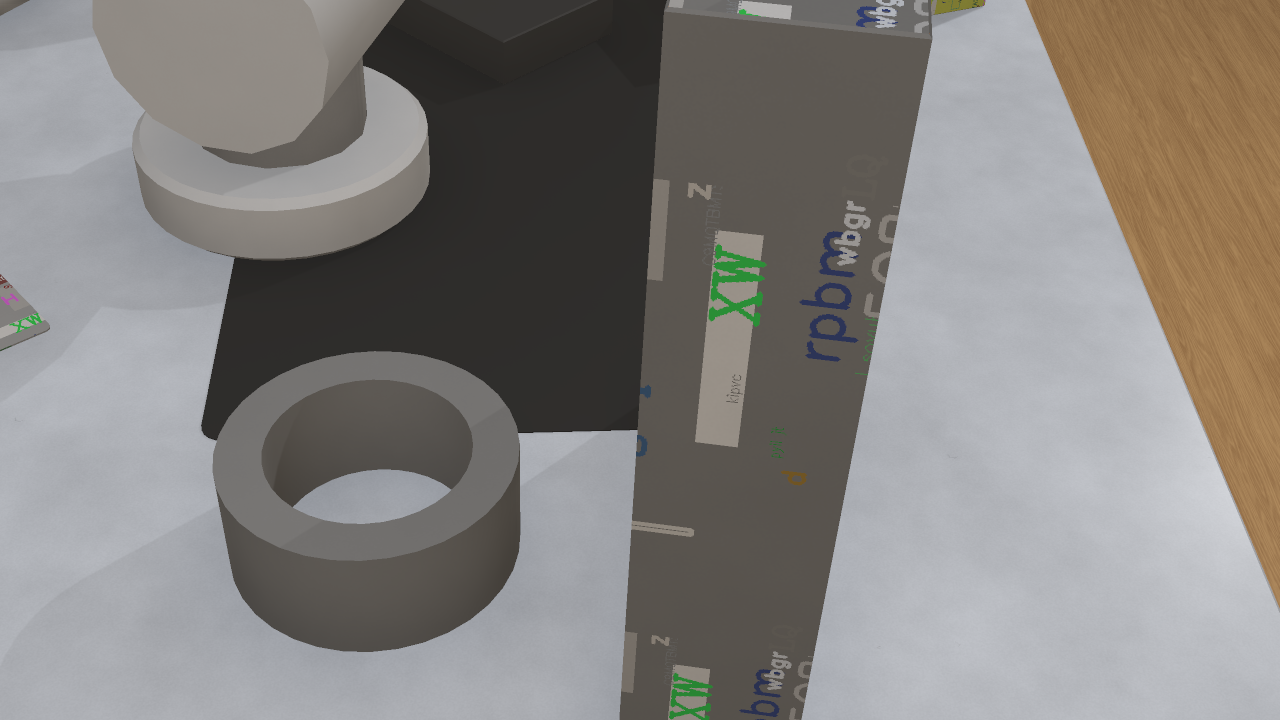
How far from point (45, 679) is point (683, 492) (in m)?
0.255

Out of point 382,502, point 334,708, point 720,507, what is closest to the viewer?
point 720,507

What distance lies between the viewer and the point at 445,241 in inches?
28.43

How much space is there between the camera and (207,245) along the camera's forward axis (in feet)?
2.293

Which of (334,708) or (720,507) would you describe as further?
(334,708)

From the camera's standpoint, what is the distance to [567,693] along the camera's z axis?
1.709 feet

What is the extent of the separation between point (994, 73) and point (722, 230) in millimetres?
579

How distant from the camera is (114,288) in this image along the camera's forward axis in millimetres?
683

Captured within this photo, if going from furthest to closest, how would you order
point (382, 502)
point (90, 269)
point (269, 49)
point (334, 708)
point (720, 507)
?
point (90, 269)
point (269, 49)
point (382, 502)
point (334, 708)
point (720, 507)

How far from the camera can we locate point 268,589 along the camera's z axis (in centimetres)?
52.2

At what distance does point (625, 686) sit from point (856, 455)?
0.195 meters

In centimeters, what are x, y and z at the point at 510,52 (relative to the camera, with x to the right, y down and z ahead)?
(-7.2, -17.2, 83.0)

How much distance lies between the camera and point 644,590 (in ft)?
1.420

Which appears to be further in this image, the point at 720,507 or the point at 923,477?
the point at 923,477

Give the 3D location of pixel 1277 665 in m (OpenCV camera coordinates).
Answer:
(0.234, 0.112, 0.546)

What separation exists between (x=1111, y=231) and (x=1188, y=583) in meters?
0.239

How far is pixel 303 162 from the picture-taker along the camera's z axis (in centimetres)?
70.3

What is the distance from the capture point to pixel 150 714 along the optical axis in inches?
19.92

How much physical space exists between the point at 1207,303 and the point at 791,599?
1674 mm

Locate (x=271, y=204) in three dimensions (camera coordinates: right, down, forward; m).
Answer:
(-0.169, -0.071, 0.681)

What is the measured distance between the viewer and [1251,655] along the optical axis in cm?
54.9

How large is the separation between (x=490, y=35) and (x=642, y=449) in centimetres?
48.3

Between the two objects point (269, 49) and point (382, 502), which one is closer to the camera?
point (382, 502)
